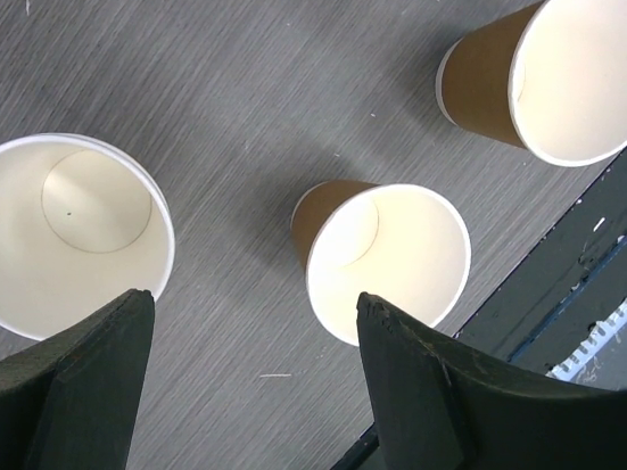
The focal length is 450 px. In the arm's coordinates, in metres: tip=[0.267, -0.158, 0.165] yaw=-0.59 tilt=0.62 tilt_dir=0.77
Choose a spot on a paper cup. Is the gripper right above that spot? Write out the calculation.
Paper cup: at (56, 224)
Where the gripper would land: (221, 210)
Offset right in the picture ~ -0.097 m
Offset up in the picture ~ -0.001 m
Picture right, in the arm's axes = (cos(yaw), sin(yaw)) = (cos(-0.59), sin(-0.59)) = (0.831, -0.556)
Picture up, in the arm's axes = (-sin(yaw), cos(yaw)) = (0.556, 0.831)
Move = offset right * picture right + offset up * picture up = -0.097 * (0.831, -0.556) + (-0.001) * (0.556, 0.831) = (-0.081, 0.053) m
New position = tip + move = (0.267, -0.158) + (-0.081, 0.053) = (0.186, -0.105) m
Distance to move = sqrt((-0.081)**2 + 0.053**2) = 0.097 m
Lined up (within 0.02 m)? 0.097 >= 0.02, so no
